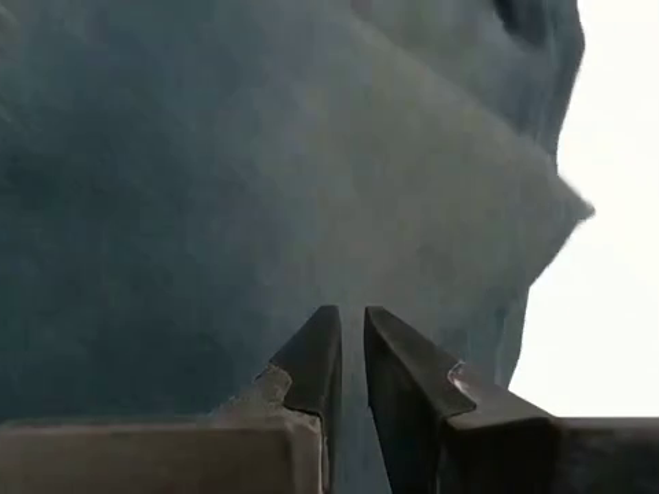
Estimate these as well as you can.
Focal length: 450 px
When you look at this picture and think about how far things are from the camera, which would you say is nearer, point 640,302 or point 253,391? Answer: Point 253,391
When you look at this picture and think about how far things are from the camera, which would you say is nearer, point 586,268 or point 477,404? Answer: Point 477,404
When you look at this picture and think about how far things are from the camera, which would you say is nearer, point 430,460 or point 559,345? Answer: Point 430,460
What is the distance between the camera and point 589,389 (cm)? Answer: ~23.6 centimeters
